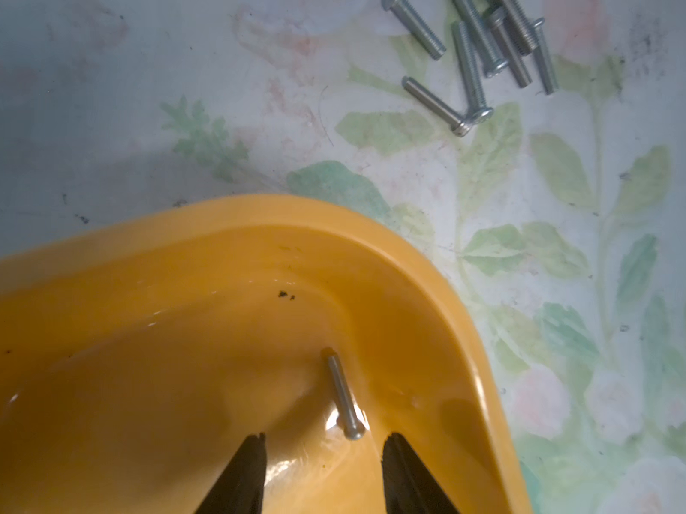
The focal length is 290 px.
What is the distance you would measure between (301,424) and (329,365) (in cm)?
2.5

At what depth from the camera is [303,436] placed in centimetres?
11.3

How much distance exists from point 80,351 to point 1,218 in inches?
1.95

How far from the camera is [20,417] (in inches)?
3.35

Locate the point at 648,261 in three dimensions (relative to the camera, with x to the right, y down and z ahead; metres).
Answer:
(0.171, 0.003, 0.175)

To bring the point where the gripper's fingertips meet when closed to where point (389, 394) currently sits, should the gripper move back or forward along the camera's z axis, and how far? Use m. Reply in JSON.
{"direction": "forward", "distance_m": 0.024}

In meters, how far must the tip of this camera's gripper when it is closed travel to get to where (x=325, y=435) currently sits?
0.028

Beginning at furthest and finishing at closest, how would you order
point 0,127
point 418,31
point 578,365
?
1. point 578,365
2. point 418,31
3. point 0,127

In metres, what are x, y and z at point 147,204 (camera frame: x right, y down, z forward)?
(-0.073, -0.018, 0.104)

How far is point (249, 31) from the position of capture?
117 mm

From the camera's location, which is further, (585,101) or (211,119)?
(585,101)

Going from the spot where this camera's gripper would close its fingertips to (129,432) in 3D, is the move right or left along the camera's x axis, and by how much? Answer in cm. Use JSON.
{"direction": "left", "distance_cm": 7.0}

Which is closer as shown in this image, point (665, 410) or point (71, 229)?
point (71, 229)

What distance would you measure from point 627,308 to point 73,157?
0.268 meters

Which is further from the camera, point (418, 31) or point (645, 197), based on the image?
point (645, 197)

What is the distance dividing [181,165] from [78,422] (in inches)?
3.64

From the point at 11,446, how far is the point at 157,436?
44mm

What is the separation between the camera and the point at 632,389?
0.169 m

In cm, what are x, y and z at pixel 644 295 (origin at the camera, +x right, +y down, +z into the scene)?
(16.9, 2.1, 17.3)

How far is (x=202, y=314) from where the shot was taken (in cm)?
10.5

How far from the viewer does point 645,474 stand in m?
0.170

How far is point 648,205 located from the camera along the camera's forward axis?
176 mm

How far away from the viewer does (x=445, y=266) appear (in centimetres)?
13.8

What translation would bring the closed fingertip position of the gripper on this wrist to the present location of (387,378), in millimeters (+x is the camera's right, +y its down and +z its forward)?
(24, -10, 23)

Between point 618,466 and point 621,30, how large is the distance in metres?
0.222

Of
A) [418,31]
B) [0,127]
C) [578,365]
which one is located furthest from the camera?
[578,365]

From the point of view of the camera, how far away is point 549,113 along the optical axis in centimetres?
15.8
